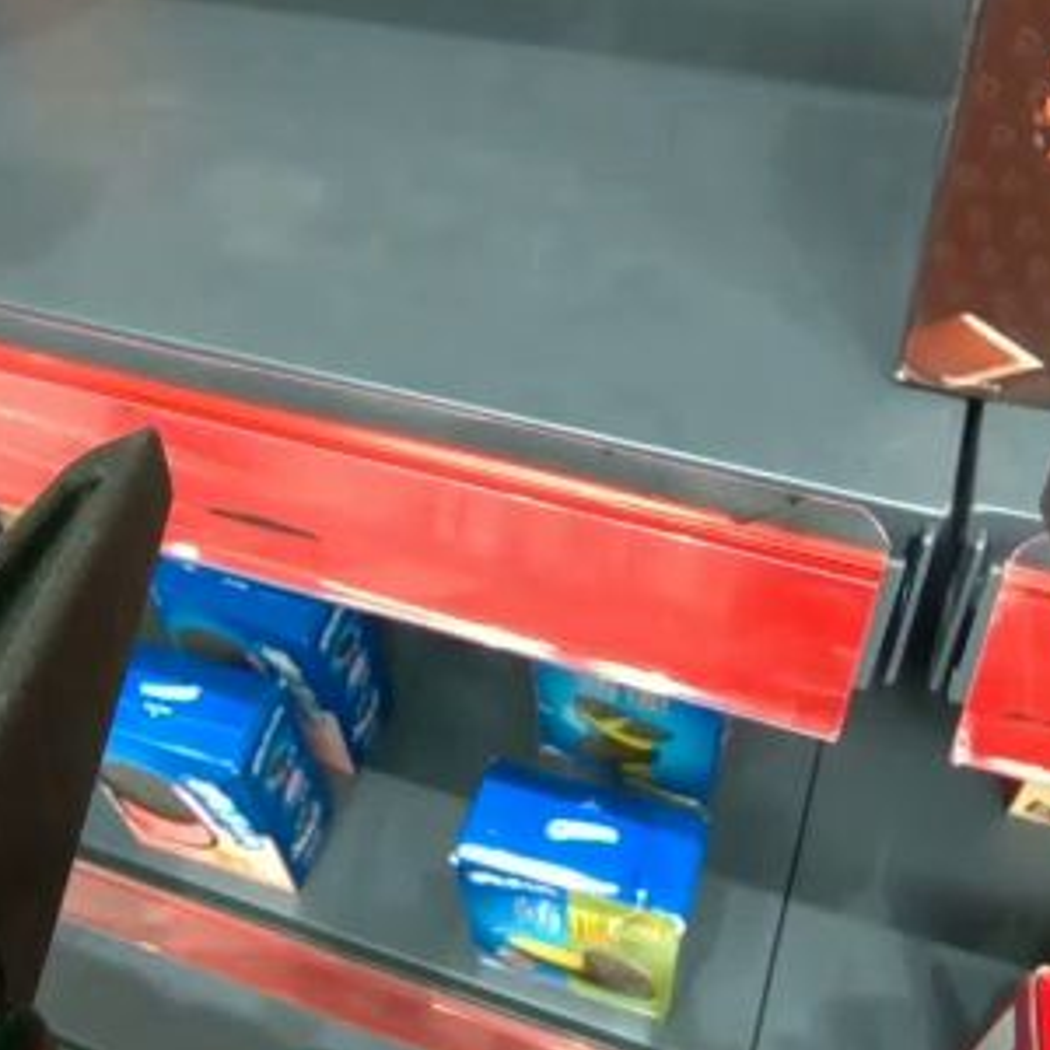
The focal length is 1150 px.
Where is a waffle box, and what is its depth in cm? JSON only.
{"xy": [575, 855], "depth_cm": 45.2}
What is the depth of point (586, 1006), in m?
0.53
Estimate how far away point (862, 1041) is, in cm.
51.5
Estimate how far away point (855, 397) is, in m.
0.22
